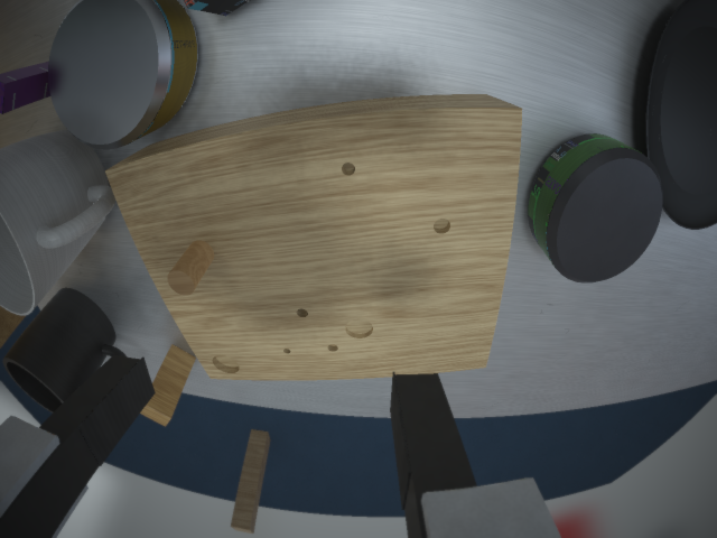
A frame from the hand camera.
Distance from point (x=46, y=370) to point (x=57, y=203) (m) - 0.144 metres
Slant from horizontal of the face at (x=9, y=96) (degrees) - 89 deg
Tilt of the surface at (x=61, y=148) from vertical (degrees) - 7 deg
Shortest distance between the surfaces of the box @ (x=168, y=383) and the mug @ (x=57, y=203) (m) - 0.112 metres
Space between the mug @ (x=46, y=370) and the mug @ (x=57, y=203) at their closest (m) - 0.063 metres
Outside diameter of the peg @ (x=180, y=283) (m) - 0.014 metres
